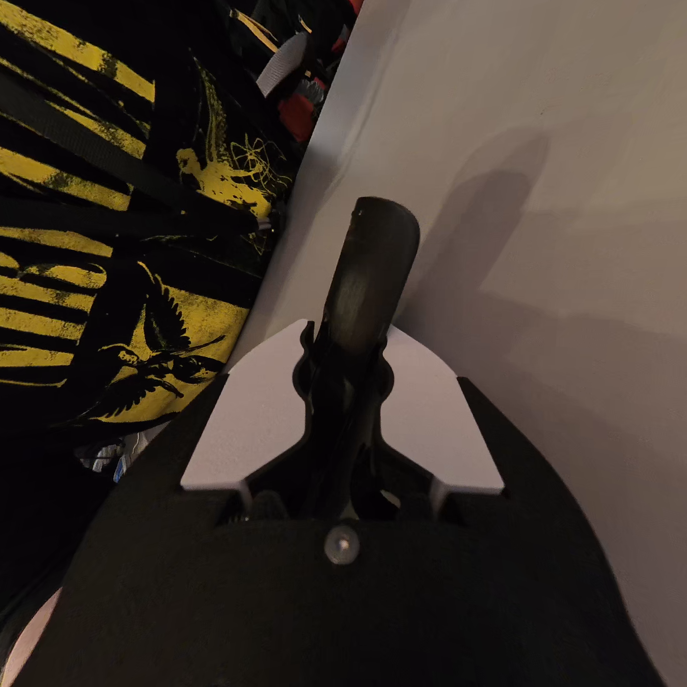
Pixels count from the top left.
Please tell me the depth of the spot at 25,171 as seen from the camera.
17.1 centimetres.
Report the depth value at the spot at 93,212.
19.5 centimetres.
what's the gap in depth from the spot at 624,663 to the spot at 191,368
24.8 centimetres.
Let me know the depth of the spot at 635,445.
8.3 centimetres.
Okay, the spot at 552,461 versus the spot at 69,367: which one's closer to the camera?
The spot at 552,461.
